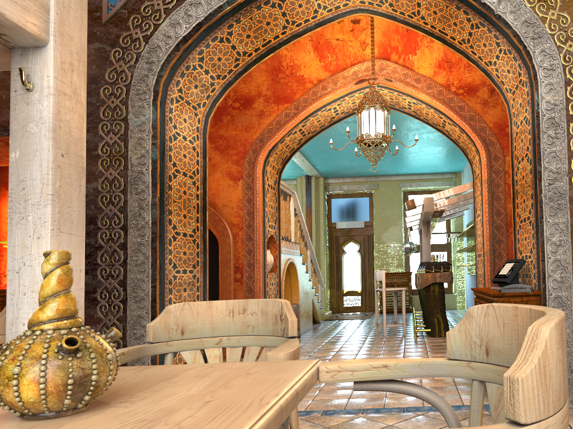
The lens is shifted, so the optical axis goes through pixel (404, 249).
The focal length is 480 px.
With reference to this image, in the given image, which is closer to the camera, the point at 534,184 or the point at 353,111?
the point at 534,184

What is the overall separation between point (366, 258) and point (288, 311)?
13.6 m

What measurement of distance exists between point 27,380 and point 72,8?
2.48 m

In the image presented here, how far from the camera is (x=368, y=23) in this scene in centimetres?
727

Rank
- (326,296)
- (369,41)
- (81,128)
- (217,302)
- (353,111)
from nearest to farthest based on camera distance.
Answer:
1. (217,302)
2. (81,128)
3. (369,41)
4. (353,111)
5. (326,296)

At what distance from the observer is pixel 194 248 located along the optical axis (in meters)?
5.25

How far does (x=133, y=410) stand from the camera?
99 centimetres

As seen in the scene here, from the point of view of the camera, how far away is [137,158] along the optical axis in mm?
4416

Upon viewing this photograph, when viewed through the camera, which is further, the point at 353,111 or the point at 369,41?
the point at 353,111

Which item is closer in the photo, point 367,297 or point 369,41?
point 369,41

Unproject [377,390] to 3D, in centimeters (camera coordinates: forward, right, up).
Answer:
(141, -6, -42)

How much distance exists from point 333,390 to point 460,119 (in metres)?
4.65

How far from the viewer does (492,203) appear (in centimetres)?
762

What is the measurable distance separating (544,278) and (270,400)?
373cm

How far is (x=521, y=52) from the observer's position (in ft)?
15.0

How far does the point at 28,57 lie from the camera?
2380 mm

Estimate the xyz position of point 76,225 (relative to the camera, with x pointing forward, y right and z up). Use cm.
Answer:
(252, -172, 12)

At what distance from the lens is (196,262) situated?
208 inches

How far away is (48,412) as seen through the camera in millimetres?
928

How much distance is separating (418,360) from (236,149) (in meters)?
7.19

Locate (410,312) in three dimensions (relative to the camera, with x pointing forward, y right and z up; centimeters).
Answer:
(1480, 31, -199)

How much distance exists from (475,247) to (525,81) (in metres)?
4.21

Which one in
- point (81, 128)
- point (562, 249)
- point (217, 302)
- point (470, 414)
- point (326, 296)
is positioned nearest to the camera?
point (470, 414)
